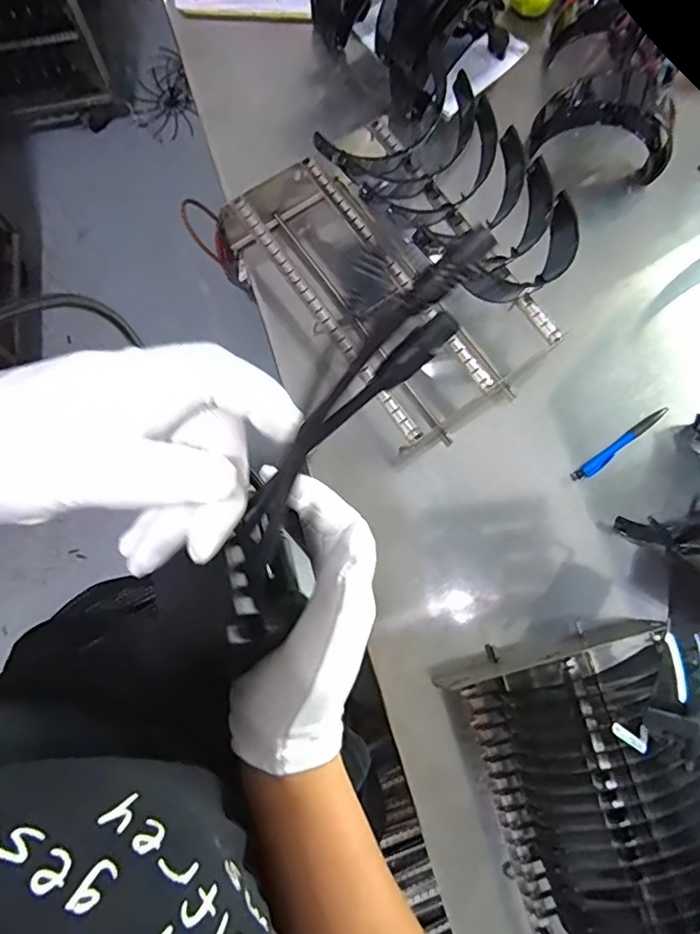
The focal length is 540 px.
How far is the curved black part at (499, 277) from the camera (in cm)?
52.8
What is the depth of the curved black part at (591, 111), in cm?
60.9
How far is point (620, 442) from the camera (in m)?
0.556
